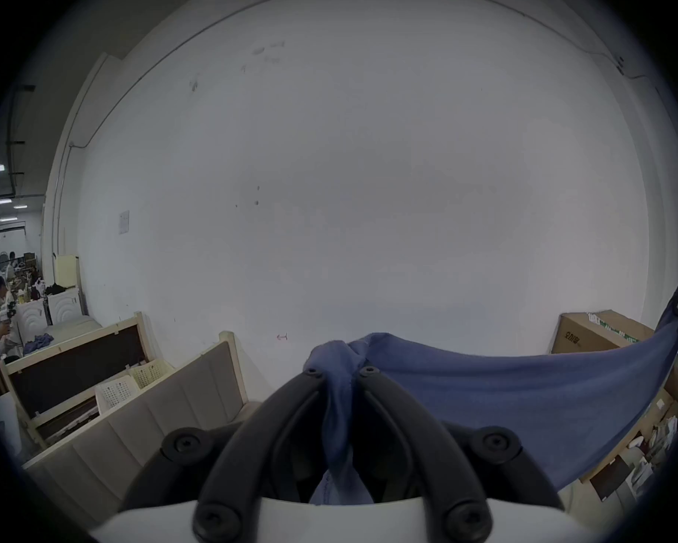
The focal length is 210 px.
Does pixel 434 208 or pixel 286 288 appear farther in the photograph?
pixel 286 288

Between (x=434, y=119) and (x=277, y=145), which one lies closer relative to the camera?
(x=434, y=119)

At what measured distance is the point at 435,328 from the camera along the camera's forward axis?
715 mm

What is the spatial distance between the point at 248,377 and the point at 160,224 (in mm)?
966

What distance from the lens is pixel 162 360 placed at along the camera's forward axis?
105.0 cm

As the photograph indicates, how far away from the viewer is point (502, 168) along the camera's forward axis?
580 mm

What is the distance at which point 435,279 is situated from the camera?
0.694 metres

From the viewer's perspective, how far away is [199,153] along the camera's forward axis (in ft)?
2.598

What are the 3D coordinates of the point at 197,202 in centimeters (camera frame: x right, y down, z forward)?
(-66.9, -32.8, 82.2)

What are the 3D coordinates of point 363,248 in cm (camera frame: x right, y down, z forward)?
(8.3, -7.9, 72.5)

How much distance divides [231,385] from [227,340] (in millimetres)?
214

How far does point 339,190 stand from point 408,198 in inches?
9.48

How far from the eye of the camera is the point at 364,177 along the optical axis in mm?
689

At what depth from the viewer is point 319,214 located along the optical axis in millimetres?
734

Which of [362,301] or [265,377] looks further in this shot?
[265,377]

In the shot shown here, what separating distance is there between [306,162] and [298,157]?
41mm

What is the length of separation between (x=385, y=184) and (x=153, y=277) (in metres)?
1.341

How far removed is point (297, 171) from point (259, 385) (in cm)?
97.3

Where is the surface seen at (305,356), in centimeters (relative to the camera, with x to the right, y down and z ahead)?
(-14.0, 35.1, 82.2)

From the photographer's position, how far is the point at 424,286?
0.704 metres

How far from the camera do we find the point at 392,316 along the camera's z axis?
0.738m
